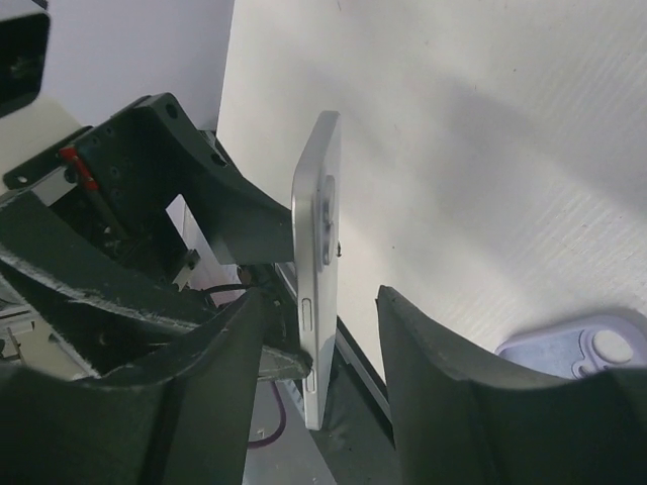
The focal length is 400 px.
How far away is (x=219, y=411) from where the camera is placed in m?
0.085

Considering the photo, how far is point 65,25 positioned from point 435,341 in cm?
51.7

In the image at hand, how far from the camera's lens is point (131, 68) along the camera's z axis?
0.482 metres

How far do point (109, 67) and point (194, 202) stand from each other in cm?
37.2

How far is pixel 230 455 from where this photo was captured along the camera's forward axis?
0.311 feet

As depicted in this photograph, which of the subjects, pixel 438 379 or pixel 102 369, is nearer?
pixel 438 379

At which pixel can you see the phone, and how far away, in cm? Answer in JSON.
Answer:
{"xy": [315, 232], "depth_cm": 12.6}

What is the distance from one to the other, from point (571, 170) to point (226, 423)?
184mm

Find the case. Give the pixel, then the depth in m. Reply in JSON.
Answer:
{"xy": [591, 348], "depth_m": 0.190}

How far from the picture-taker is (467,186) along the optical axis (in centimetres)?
23.0

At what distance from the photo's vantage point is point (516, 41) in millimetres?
193

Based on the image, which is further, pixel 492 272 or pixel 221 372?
pixel 492 272

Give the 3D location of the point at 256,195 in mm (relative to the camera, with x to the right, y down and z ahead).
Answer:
(-35, -27, 205)

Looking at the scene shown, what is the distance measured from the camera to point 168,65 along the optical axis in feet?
1.652

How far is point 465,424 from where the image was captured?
0.058m

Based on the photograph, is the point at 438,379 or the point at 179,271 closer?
the point at 438,379

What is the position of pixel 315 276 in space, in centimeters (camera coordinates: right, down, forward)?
(-0.3, 1.0, 13.7)

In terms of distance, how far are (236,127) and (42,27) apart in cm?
33.0

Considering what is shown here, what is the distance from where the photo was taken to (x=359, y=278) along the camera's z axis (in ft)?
1.077
